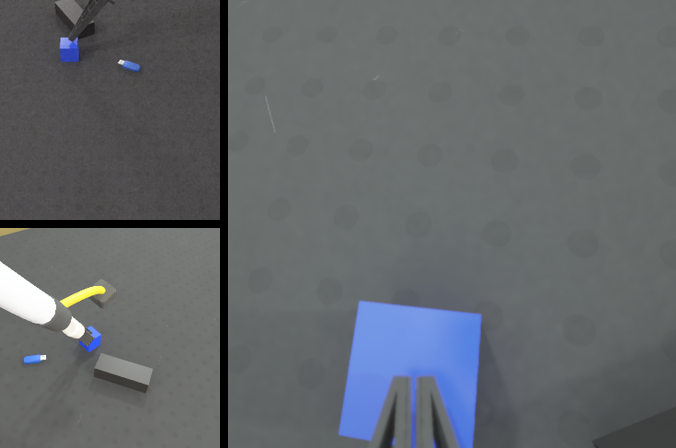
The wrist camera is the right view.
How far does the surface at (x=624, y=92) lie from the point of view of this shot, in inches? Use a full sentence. In camera coordinates, the surface at (x=624, y=92) has a depth of 6.3 in.
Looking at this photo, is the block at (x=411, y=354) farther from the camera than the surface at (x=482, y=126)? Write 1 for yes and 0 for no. 0
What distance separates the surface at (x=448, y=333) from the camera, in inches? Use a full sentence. The surface at (x=448, y=333) lies at roughly 4.1 in from the camera.
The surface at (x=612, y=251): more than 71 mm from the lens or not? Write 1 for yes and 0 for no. 1
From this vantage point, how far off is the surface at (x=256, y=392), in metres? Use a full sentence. Along the camera's viewing axis, the surface at (x=256, y=392) is 0.137 m out.
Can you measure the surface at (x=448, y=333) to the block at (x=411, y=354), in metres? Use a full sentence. distance from the surface at (x=448, y=333) to the block at (x=411, y=354) is roughly 0.012 m
